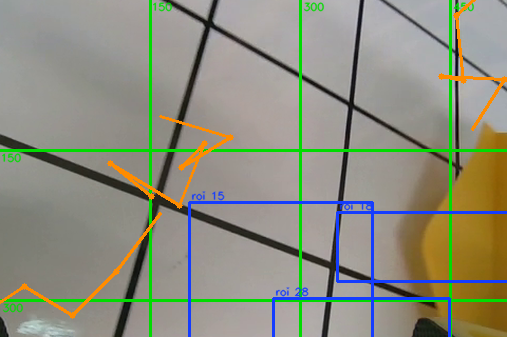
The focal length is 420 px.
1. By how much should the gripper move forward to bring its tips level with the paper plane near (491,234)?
roughly 14.7 cm
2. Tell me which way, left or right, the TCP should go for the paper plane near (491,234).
right
